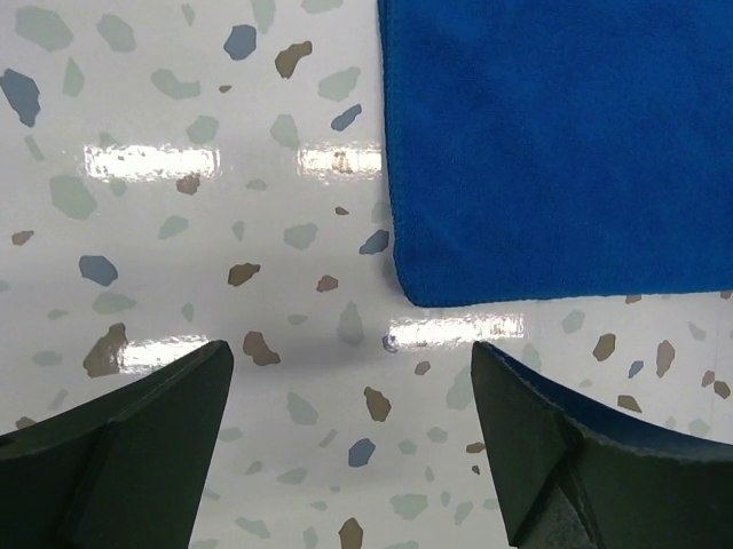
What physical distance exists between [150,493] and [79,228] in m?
0.137

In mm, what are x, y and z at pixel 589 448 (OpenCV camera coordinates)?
(34, 27, 71)

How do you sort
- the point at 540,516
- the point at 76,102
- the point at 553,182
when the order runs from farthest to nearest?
the point at 553,182 → the point at 76,102 → the point at 540,516

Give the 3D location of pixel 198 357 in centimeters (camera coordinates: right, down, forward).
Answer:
(-5.0, 2.3, 12.7)

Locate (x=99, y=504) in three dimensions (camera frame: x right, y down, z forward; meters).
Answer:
(-0.047, 0.039, 0.075)

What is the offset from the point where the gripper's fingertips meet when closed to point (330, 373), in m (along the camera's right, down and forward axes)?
(-0.013, 0.021, 0.065)

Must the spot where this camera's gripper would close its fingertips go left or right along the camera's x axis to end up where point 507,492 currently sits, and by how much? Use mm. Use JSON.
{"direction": "right", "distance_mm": 41}

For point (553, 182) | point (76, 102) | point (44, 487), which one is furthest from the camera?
point (553, 182)

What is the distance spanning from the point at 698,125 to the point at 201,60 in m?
0.243

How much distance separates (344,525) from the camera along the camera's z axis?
0.224 metres

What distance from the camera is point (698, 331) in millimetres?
249

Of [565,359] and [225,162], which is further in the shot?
[565,359]

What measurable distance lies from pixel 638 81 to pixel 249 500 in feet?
0.917

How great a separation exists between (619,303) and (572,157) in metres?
0.084

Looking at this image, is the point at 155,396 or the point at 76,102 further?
the point at 76,102

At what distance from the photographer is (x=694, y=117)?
226 millimetres

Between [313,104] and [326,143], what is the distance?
18 mm

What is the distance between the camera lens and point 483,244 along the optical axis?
21.4 centimetres

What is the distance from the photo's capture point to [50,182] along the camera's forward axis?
182mm

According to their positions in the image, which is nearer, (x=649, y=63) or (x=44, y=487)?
(x=44, y=487)

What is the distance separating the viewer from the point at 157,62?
0.602 ft

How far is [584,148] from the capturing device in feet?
0.712

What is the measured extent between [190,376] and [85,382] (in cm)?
11.4

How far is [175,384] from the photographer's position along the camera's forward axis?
105 millimetres

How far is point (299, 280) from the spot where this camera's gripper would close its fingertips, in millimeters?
67

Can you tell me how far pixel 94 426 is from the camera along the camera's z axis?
81 millimetres

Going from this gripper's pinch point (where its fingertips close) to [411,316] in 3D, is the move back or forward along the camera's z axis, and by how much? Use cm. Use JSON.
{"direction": "forward", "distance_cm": 6.9}
